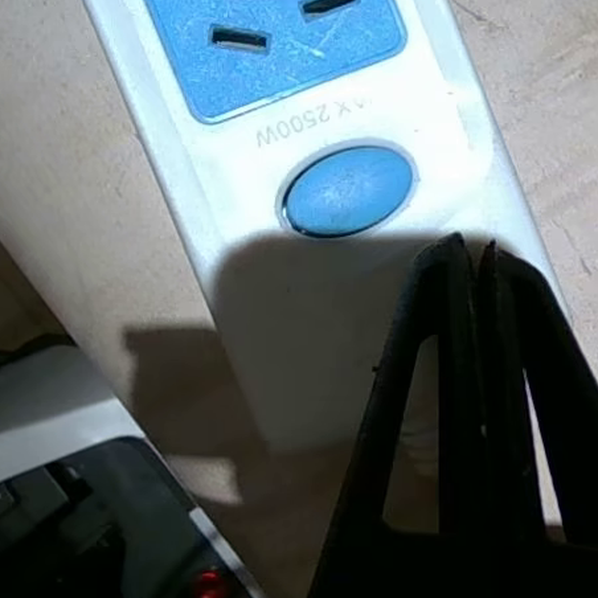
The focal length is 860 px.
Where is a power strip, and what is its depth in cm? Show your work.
Location: (289, 212)
Edges: (145, 147), (454, 21)
Apparent size = √((454 − 145)² + (147 − 21)²) = 334 px
True size ≈ 5.1 cm
Depth = focal length × true size ÷ apparent size = 860 × 5.1 ÷ 334 = 13.1 cm
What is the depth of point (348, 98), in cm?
13.1
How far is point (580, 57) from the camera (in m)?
0.17
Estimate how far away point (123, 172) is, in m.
0.16
